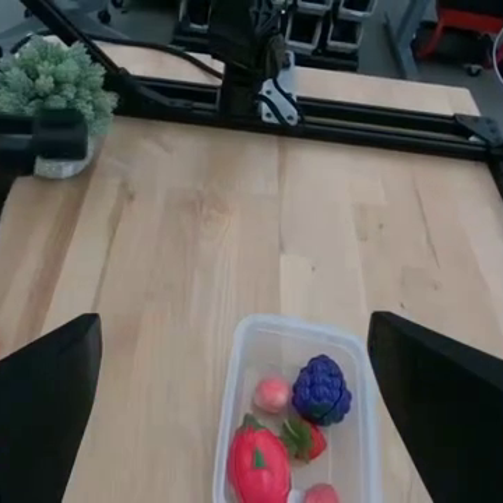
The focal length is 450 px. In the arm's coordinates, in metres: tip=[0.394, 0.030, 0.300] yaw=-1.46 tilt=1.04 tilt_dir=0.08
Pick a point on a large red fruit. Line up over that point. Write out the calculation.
Large red fruit: pixel (259, 472)
Going straight down, the gripper lands: below the picture
Offset right in the picture ~ 0.054 m
Offset up in the picture ~ 0.030 m
Picture right, in the arm's axes = (cos(yaw), sin(yaw)) = (cos(-1.46), sin(-1.46)) = (0.111, -0.994)
Picture up, in the arm's axes = (-sin(yaw), cos(yaw)) = (0.994, 0.111)
Move = offset right * picture right + offset up * picture up = 0.054 * (0.111, -0.994) + 0.030 * (0.994, 0.111) = (0.036, -0.050) m
New position = tip + move = (0.394, 0.030) + (0.036, -0.050) = (0.430, -0.020) m
Distance to move = sqrt(0.036**2 + (-0.050)**2) = 0.062 m
Lined up before the move (within 0.02 m)? 0.062 >= 0.02, so no
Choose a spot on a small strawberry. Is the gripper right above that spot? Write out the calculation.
Small strawberry: pixel (302, 438)
Going straight down, the gripper lands: below the picture
Offset right in the picture ~ 0.094 m
Offset up in the picture ~ 0.061 m
Picture right, in the arm's axes = (cos(yaw), sin(yaw)) = (cos(-1.46), sin(-1.46)) = (0.111, -0.994)
Picture up, in the arm's axes = (-sin(yaw), cos(yaw)) = (0.994, 0.111)
Move = offset right * picture right + offset up * picture up = 0.094 * (0.111, -0.994) + 0.061 * (0.994, 0.111) = (0.071, -0.087) m
New position = tip + move = (0.394, 0.030) + (0.071, -0.087) = (0.465, -0.057) m
Distance to move = sqrt(0.071**2 + (-0.087)**2) = 0.112 m
Lined up (within 0.02 m)? 0.112 >= 0.02, so no
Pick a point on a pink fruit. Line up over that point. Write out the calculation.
Pink fruit: pixel (274, 390)
Going straight down, the gripper lands: below the picture
Offset right in the picture ~ 0.077 m
Offset up in the picture ~ 0.101 m
Picture right, in the arm's axes = (cos(yaw), sin(yaw)) = (cos(-1.46), sin(-1.46)) = (0.111, -0.994)
Picture up, in the arm's axes = (-sin(yaw), cos(yaw)) = (0.994, 0.111)
Move = offset right * picture right + offset up * picture up = 0.077 * (0.111, -0.994) + 0.101 * (0.994, 0.111) = (0.109, -0.065) m
New position = tip + move = (0.394, 0.030) + (0.109, -0.065) = (0.503, -0.035) m
Distance to move = sqrt(0.109**2 + (-0.065)**2) = 0.127 m
Lined up before the move (within 0.02 m)? 0.127 >= 0.02, so no
